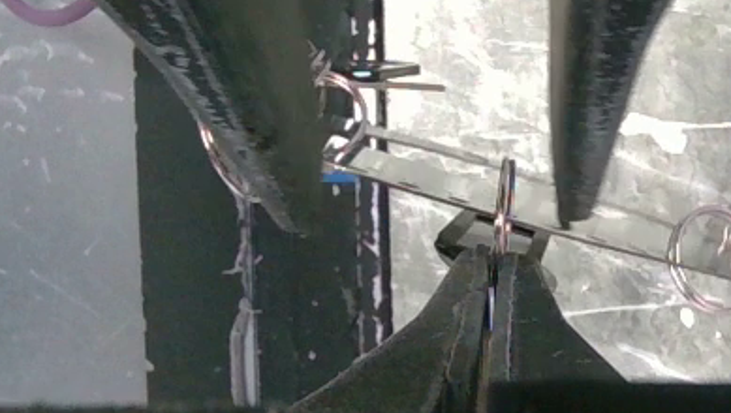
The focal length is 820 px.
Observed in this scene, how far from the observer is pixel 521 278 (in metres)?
0.125

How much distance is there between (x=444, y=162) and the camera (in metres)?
0.372

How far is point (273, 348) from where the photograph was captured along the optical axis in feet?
1.311

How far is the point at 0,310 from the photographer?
0.443 metres

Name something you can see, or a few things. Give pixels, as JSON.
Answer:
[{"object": "keyring", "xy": [675, 263]}, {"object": "small wire ring", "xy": [502, 196]}]

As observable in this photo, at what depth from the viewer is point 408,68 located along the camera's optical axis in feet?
1.231

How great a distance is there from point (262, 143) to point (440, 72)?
0.275 metres

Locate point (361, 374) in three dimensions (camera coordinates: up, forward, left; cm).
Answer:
(-1.9, 9.3, 0.0)

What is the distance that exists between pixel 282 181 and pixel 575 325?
0.890 ft

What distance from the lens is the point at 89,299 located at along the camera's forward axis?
42.7 cm

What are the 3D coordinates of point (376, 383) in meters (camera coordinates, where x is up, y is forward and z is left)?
(-0.019, 0.089, -0.002)

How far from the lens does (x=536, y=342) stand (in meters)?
0.096

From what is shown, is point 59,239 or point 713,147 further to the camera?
point 59,239

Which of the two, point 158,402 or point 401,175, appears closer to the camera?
point 401,175

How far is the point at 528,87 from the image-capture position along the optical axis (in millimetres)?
358

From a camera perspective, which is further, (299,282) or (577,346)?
(299,282)

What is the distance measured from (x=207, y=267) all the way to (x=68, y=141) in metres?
0.092
